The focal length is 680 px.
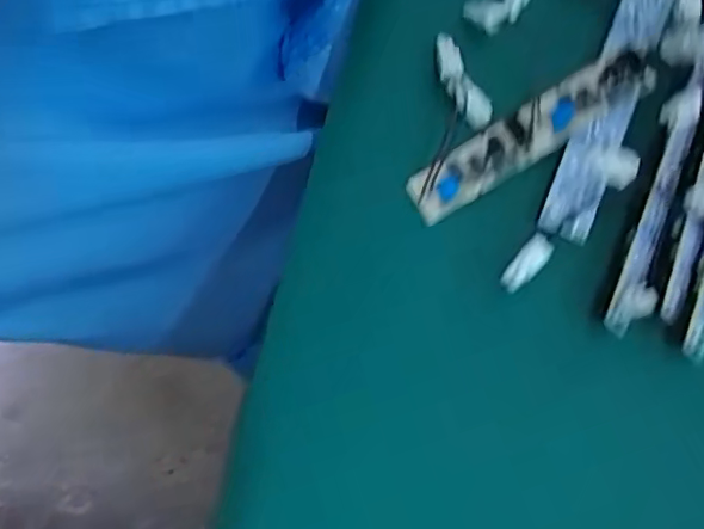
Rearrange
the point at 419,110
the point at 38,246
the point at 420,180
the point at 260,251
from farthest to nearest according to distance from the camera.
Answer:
the point at 260,251 > the point at 419,110 > the point at 420,180 > the point at 38,246

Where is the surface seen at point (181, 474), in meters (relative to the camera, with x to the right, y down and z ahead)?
(-0.259, 0.321, 1.067)

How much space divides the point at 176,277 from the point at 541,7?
0.26 metres

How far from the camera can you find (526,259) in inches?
11.88

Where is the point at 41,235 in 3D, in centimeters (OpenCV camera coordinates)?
(-13.3, -1.2, 30.0)

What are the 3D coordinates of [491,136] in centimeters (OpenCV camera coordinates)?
(6.9, -6.4, 33.4)

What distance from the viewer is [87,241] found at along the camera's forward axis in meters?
0.33

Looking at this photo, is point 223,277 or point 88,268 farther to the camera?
point 223,277

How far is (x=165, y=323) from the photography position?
0.46 metres

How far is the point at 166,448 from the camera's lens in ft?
3.50

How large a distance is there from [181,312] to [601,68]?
29.8 cm

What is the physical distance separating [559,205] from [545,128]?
0.04 metres

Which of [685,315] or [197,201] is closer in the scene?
[685,315]

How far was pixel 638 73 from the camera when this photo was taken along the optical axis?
0.33 metres

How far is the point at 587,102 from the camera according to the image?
0.33 meters

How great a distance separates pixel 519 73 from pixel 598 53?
0.142ft

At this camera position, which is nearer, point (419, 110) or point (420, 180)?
point (420, 180)

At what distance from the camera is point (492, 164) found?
1.086 feet

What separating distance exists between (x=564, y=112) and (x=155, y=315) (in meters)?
0.28

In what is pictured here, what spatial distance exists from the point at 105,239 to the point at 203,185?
54 millimetres

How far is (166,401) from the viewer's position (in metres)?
1.09

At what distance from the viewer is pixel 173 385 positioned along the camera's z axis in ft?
3.64

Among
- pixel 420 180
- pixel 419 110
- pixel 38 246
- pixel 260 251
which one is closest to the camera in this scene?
pixel 38 246
